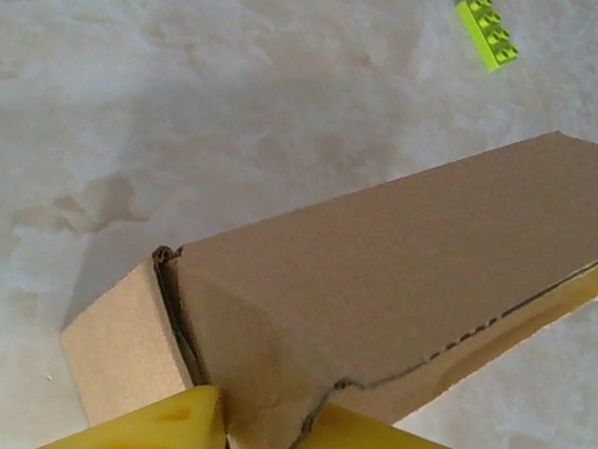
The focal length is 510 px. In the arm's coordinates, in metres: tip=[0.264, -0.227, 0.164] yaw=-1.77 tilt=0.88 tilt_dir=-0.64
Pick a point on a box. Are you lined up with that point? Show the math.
Box: pixel (366, 299)
Spot straight below the gripper: (245, 415)
Error right in the image ~ 0.008 m
Error up in the image ~ 0.019 m
Image right, in the arm's axes = (cos(yaw), sin(yaw)) = (cos(-1.77), sin(-1.77)) = (-0.198, -0.980)
Image up, in the arm's axes = (-sin(yaw), cos(yaw)) = (0.980, -0.198)
Move = error right * image right + error up * image up = 0.008 * (-0.198, -0.980) + 0.019 * (0.980, -0.198) = (0.017, -0.012) m
Goal = tip + move = (0.264, -0.227) + (0.017, -0.012) = (0.281, -0.239) m
Distance to move = sqrt(0.017**2 + (-0.012)**2) = 0.021 m
Lined up (within 0.02 m)? 0.021 >= 0.02, so no
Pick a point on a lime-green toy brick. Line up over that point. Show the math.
Lime-green toy brick: pixel (483, 22)
Spot straight below the gripper: (245, 415)
Error right in the image ~ 0.287 m
Error up in the image ~ 0.299 m
Image right, in the arm's axes = (cos(yaw), sin(yaw)) = (cos(-1.77), sin(-1.77)) = (-0.198, -0.980)
Image up, in the arm's axes = (-sin(yaw), cos(yaw)) = (0.980, -0.198)
Move = error right * image right + error up * image up = 0.287 * (-0.198, -0.980) + 0.299 * (0.980, -0.198) = (0.236, -0.340) m
Goal = tip + move = (0.264, -0.227) + (0.236, -0.340) = (0.500, -0.567) m
Distance to move = sqrt(0.236**2 + (-0.340)**2) = 0.414 m
Lined up already (within 0.02 m)? 0.414 >= 0.02, so no
